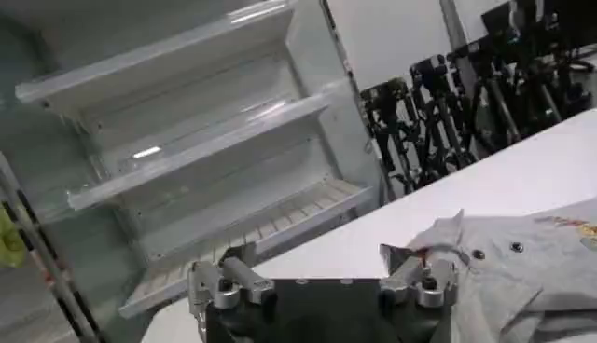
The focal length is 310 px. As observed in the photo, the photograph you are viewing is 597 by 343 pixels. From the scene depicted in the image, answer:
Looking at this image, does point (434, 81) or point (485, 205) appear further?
point (434, 81)

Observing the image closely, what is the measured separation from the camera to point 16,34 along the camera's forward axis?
1.116 metres

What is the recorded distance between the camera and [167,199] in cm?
131.0

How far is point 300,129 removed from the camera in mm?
1421

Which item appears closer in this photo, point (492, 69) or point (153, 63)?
point (153, 63)

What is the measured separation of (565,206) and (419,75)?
919 mm

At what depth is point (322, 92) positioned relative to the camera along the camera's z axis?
3.913 feet

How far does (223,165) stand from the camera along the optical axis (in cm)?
136.0

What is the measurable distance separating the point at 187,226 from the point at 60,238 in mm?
501

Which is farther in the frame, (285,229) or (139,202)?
(139,202)

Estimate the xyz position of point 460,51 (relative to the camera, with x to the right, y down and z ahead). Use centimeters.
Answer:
(74.4, -57.3, 141.2)

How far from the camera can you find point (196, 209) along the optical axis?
134.0cm

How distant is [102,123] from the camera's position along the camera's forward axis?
1248 mm

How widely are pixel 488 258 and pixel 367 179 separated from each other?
0.794 m

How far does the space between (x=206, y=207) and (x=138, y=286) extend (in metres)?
0.401

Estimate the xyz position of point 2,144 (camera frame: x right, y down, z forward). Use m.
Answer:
(-0.832, -0.086, 0.858)

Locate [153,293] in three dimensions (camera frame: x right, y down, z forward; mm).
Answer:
(-464, 374, 973)

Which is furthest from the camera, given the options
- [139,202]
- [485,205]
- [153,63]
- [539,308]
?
[139,202]

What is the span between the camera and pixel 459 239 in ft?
1.304

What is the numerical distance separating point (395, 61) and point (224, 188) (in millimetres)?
1176

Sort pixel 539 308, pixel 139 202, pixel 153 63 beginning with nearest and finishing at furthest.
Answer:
pixel 539 308, pixel 153 63, pixel 139 202

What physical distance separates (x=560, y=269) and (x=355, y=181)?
95.0cm

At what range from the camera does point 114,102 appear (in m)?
1.255
